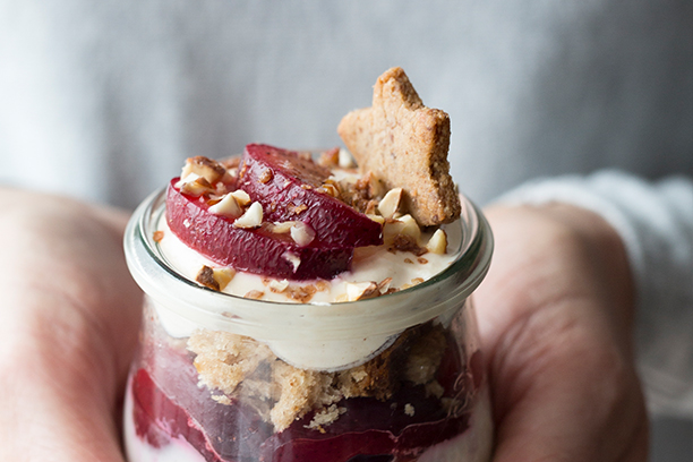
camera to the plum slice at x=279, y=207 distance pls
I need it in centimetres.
25.6 centimetres

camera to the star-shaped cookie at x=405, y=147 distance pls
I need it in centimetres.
26.6 centimetres

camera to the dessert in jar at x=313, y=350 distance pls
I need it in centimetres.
24.3 centimetres

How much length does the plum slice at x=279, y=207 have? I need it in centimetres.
4.0 centimetres

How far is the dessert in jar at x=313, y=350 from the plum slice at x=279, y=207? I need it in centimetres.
3.1 centimetres

